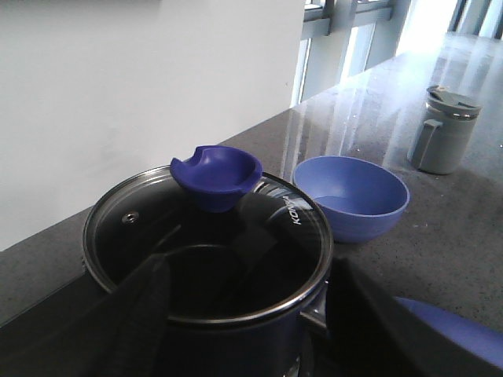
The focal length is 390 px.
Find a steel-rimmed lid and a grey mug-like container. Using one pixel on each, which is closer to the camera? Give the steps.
Steel-rimmed lid: pixel (247, 262), depth ≈ 24.0 cm
Grey mug-like container: pixel (444, 131), depth ≈ 64.1 cm
Compare the depths: 24.0 < 64.1
Answer: steel-rimmed lid
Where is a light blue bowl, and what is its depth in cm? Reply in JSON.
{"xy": [362, 198], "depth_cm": 56.2}
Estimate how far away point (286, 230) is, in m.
0.257
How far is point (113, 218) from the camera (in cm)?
26.6
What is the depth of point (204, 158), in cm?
27.5
